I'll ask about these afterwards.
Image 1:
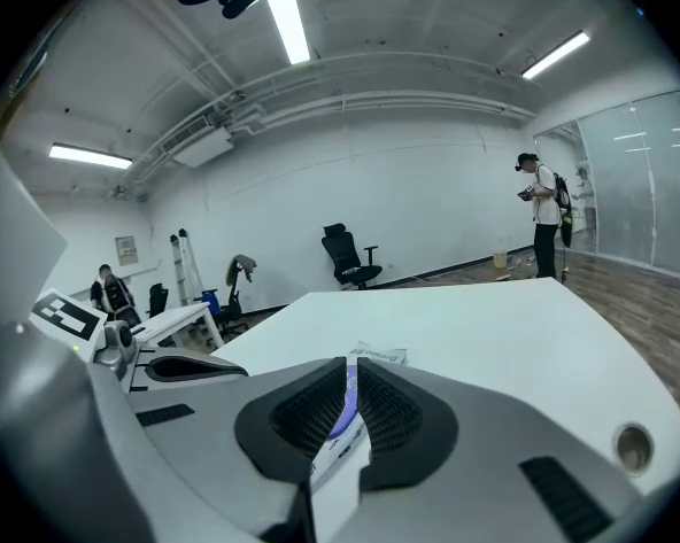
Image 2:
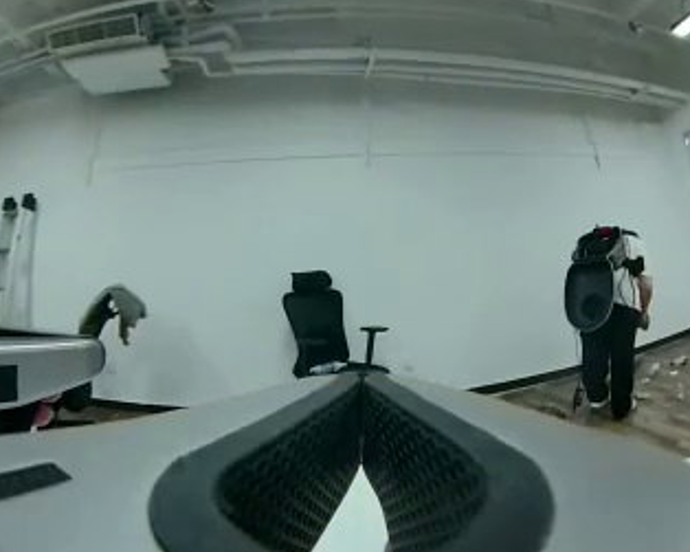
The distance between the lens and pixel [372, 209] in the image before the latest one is 243 cm.
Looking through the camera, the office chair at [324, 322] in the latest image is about 244 cm away.
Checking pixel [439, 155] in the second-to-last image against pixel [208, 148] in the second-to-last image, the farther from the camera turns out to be pixel [439, 155] in the second-to-last image.
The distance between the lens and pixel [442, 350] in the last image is 266 cm.
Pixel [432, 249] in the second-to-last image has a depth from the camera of 254 cm.
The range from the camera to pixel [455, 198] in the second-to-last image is 233 cm.
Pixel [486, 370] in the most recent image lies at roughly 269 cm from the camera.
